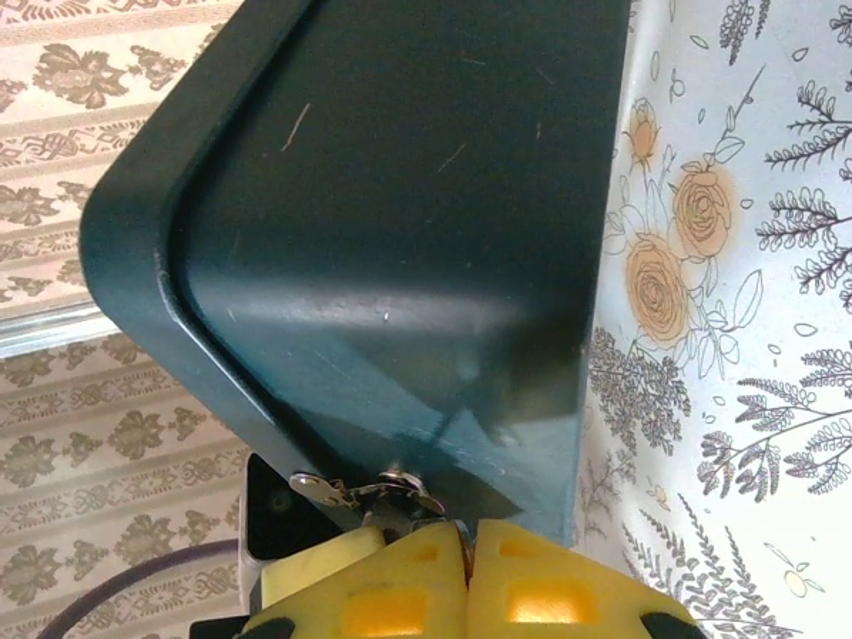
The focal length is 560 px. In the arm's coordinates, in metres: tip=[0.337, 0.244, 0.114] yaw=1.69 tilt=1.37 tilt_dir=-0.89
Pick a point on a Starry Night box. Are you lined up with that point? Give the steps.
Starry Night box: pixel (385, 214)
Going straight down, the gripper lands: right of the picture
Error right in the picture ≈ -0.037 m
Error up in the picture ≈ 0.044 m
Picture right, in the arm's axes = (cos(yaw), sin(yaw)) = (cos(1.69), sin(1.69)) = (-0.119, 0.993)
Picture up, in the arm's axes = (-sin(yaw), cos(yaw)) = (-0.993, -0.119)
Move = error right × picture right + error up × picture up = -0.037 × (-0.119, 0.993) + 0.044 × (-0.993, -0.119) = (-0.039, -0.042) m
Goal = tip + move = (0.337, 0.244) + (-0.039, -0.042) = (0.298, 0.202) m
Distance to move = √((-0.039)² + (-0.042)²) = 0.057 m
Lined up (within 0.02 m)? 0.057 ≥ 0.02, so no
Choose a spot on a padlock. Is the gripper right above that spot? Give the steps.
Padlock: pixel (373, 492)
Going straight down, the gripper lands: right of the picture
Error right in the picture ≈ -0.027 m
Error up in the picture ≈ -0.035 m
Picture right, in the arm's axes = (cos(yaw), sin(yaw)) = (cos(1.69), sin(1.69)) = (-0.119, 0.993)
Picture up, in the arm's axes = (-sin(yaw), cos(yaw)) = (-0.993, -0.119)
Move = error right × picture right + error up × picture up = -0.027 × (-0.119, 0.993) + (-0.035) × (-0.993, -0.119) = (0.038, -0.023) m
Goal = tip + move = (0.337, 0.244) + (0.038, -0.023) = (0.375, 0.221) m
Distance to move = √(0.038² + (-0.023)²) = 0.044 m
Lined up (within 0.02 m)? 0.044 ≥ 0.02, so no
